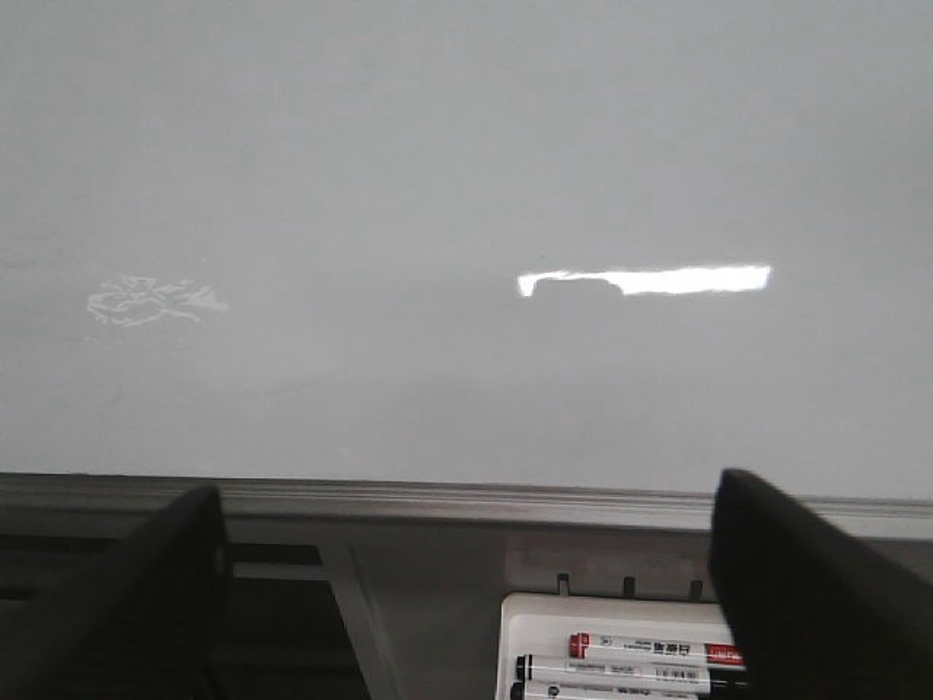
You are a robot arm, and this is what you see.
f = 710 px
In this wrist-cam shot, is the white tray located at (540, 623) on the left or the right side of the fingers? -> right
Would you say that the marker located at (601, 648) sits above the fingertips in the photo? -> no
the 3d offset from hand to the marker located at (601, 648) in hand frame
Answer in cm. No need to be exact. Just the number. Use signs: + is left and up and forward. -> -8, -26, 24
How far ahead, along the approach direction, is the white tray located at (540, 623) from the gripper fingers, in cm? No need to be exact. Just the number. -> 26
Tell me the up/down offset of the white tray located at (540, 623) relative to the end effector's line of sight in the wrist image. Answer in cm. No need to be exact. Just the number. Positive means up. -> -26
